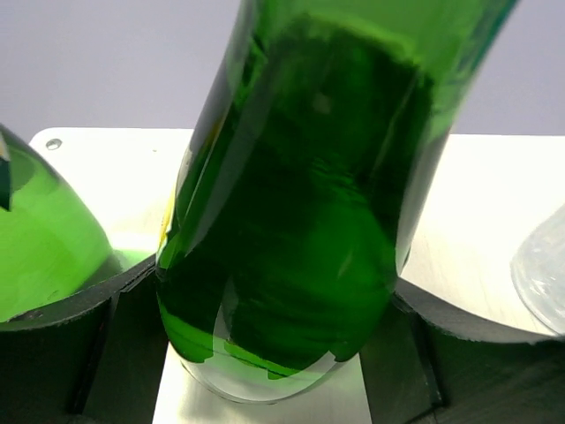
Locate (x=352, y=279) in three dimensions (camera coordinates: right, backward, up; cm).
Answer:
(1.7, -8.4, -1.6)

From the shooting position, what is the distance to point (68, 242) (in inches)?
5.64

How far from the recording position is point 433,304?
87 mm

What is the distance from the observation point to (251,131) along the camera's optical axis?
2.86 inches

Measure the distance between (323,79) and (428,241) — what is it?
0.164 m

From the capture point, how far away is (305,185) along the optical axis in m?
0.074

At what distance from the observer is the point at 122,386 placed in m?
0.089

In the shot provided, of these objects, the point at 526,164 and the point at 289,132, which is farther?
the point at 526,164

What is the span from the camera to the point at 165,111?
43.8cm

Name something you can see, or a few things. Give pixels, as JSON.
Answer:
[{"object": "lighter green glass bottle", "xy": [44, 248]}, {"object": "clear plastic bottle", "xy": [544, 283]}, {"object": "dark green glass bottle", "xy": [291, 202]}]

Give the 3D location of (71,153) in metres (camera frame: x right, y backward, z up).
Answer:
(-0.154, -0.251, 0.045)

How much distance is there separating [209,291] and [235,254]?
14 millimetres

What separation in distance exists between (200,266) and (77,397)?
3.7 cm

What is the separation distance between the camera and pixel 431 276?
19.0 cm

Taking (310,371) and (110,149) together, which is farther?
(110,149)

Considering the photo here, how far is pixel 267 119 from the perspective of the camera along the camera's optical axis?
0.070m

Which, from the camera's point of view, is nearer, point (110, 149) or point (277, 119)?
point (277, 119)

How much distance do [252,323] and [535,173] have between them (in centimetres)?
23.7
